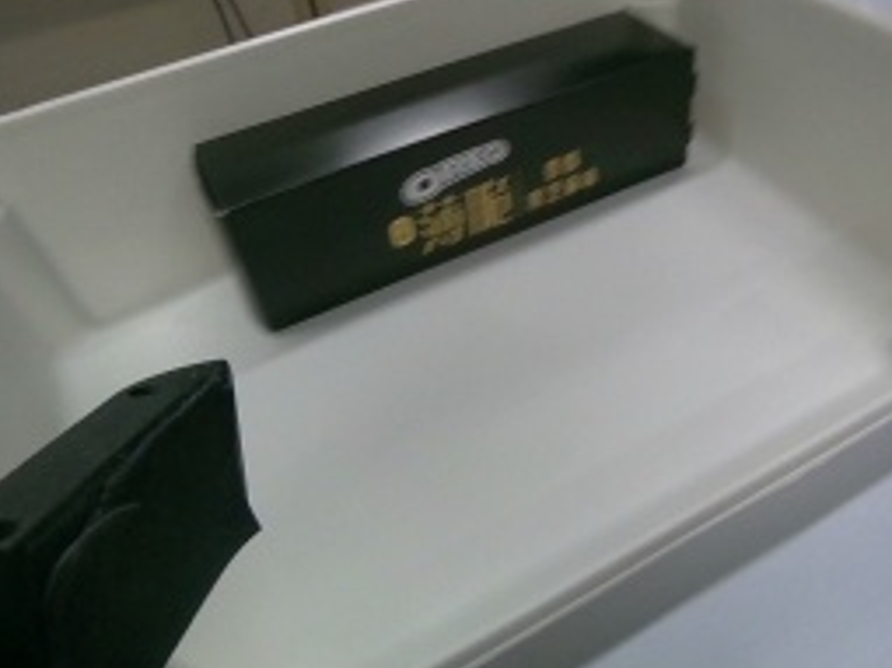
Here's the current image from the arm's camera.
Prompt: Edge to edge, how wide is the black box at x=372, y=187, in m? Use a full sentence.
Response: The width of the black box at x=372, y=187 is 0.069 meters.

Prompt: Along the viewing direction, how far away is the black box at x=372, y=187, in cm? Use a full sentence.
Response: Seen from the camera, the black box at x=372, y=187 lies at a depth of 26.0 centimeters.

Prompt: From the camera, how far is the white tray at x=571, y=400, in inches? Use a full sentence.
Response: Measured from the camera, the white tray at x=571, y=400 is 9.7 inches away.

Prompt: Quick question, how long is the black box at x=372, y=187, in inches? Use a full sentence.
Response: Physically, the black box at x=372, y=187 is about 7.2 inches in length.

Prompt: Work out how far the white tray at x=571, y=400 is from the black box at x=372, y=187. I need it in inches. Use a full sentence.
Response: Measured in 3D, the distance from the white tray at x=571, y=400 to the black box at x=372, y=187 is 3.9 inches.

